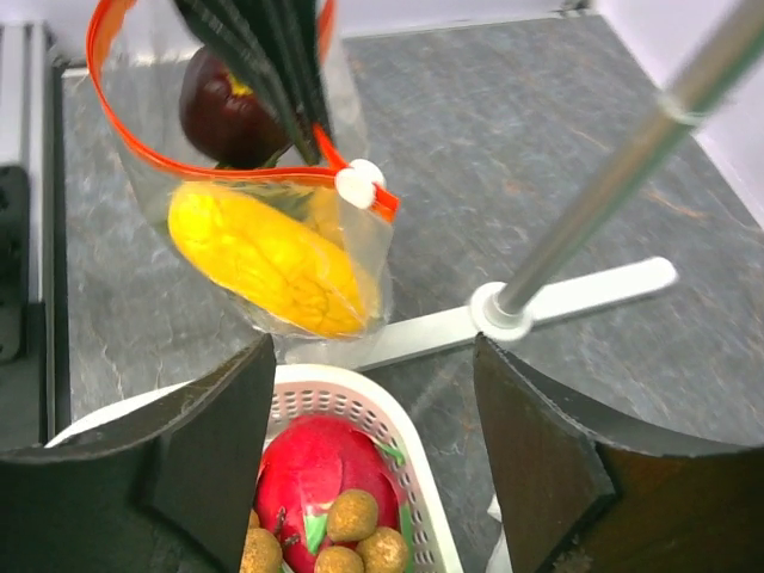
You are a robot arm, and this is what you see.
**How far does the white slotted basket at 308,388 lie from the point of view of this shot in cm?**
Roughly 30.7 cm.

**Checking alignment with the white slotted basket at 308,388: does the arm go left or right?**
Left.

